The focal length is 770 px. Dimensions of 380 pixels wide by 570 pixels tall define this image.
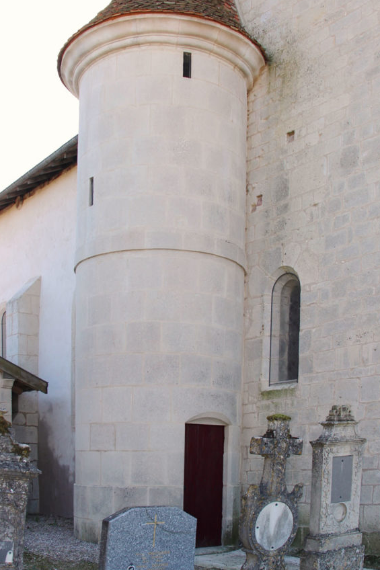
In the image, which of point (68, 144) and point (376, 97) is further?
point (68, 144)

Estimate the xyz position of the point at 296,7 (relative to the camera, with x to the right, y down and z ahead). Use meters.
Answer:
(1.65, -4.32, 11.93)

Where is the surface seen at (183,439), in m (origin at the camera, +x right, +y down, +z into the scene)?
(-0.09, 2.13, 10.74)

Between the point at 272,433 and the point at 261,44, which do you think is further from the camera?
the point at 261,44

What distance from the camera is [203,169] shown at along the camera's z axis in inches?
452

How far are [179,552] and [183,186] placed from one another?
19.4 feet

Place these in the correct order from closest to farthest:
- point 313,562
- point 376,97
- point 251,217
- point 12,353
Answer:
point 313,562 → point 376,97 → point 251,217 → point 12,353

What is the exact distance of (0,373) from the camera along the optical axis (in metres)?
12.7

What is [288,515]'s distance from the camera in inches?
286

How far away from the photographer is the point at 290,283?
11778 mm

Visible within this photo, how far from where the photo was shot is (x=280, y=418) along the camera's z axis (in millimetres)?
7529

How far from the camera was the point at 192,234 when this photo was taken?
11.2 m

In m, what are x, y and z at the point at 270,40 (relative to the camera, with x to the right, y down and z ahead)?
(1.30, -3.94, 12.40)

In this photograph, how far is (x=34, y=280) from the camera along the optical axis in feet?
53.3

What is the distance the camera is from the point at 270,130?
39.8 feet

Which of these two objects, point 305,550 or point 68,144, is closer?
point 305,550

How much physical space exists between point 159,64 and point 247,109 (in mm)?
1870

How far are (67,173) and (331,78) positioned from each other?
6.29 meters

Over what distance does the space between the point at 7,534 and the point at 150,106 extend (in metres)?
7.16

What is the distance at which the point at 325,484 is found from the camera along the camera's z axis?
745 cm

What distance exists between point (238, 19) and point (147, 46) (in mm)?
2011

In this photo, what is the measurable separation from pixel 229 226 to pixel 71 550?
508 cm

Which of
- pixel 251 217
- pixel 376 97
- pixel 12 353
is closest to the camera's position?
pixel 376 97
